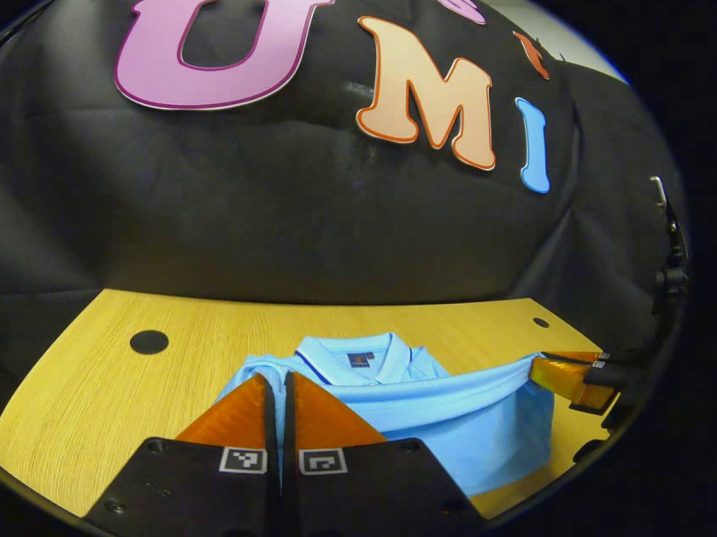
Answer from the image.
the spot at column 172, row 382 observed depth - 20.3 cm.
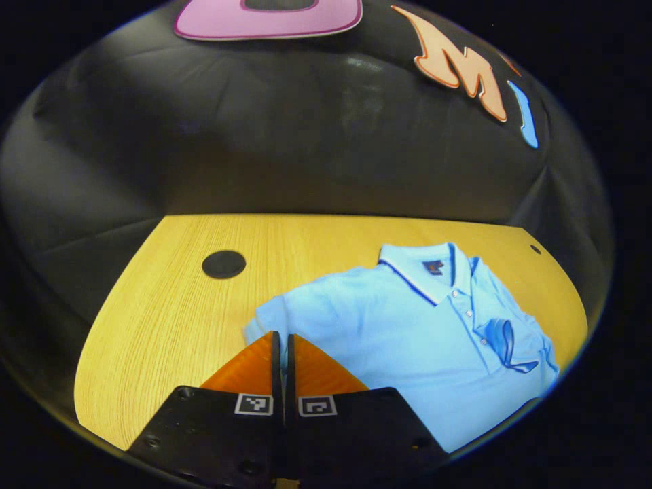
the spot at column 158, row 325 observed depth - 12.9 cm.
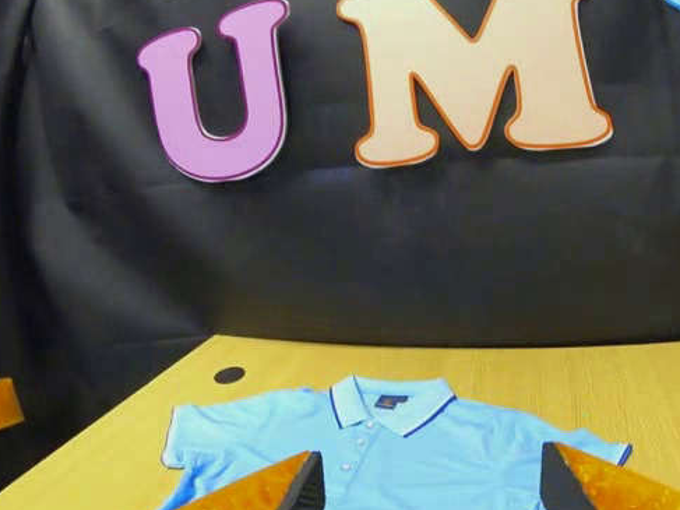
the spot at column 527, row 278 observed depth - 60.9 cm.
